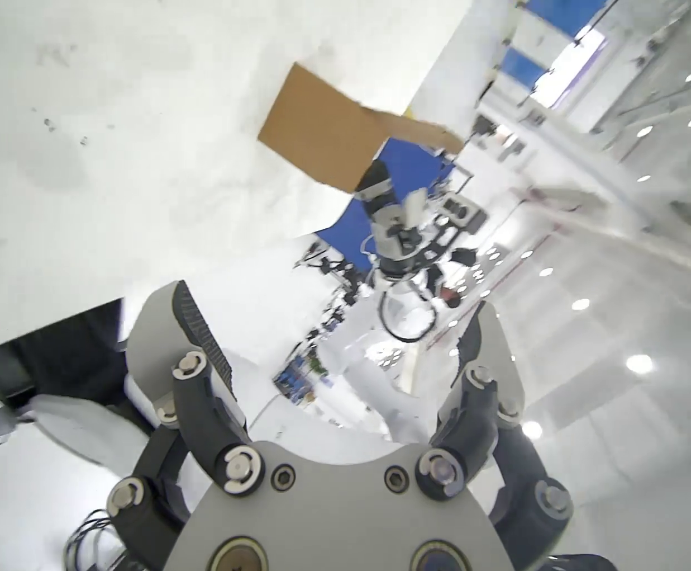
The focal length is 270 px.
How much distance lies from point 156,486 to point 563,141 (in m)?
7.55

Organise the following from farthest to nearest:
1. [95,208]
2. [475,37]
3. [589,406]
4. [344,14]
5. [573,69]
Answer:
[573,69], [589,406], [475,37], [344,14], [95,208]

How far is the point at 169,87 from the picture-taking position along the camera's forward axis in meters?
0.17

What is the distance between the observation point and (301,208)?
0.49m

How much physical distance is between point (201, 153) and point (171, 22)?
95 mm

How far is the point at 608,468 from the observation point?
3372mm

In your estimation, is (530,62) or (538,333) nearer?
(530,62)

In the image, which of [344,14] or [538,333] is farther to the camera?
[538,333]

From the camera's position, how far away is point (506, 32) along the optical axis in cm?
420.2

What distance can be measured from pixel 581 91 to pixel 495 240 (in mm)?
3810

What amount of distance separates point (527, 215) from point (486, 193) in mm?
1304

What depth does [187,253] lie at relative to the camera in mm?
296

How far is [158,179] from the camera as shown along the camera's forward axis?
0.21m

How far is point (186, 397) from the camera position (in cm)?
6.5

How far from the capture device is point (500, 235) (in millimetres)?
7845

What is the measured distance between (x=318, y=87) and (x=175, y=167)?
0.503 feet

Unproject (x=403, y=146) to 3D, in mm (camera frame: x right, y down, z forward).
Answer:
(239, -576, 1119)

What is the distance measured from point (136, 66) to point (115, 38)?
19mm

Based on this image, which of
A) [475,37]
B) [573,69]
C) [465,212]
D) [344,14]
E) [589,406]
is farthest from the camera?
[573,69]

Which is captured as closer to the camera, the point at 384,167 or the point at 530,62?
the point at 384,167

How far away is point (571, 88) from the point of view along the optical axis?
18.026 feet

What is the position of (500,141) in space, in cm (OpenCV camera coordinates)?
(400.9, -372.7, 688.2)

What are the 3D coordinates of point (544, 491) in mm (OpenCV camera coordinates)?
(49, 51, 61)
